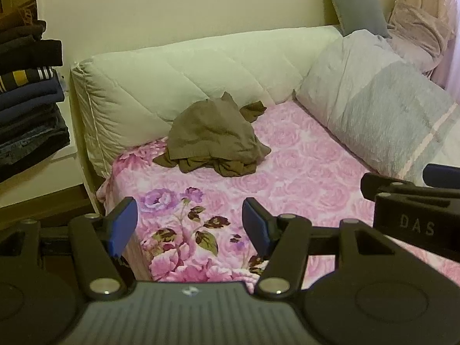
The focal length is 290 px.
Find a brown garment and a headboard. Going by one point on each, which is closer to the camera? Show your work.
Brown garment: at (215, 134), depth ≈ 96.1 cm
Headboard: at (196, 72), depth ≈ 108.7 cm
Depths: 96.1 < 108.7
Closer: brown garment
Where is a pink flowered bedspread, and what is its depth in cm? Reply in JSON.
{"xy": [293, 180], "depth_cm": 88.5}
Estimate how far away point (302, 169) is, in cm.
92.2
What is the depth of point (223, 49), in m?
1.139
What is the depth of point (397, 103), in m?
0.928
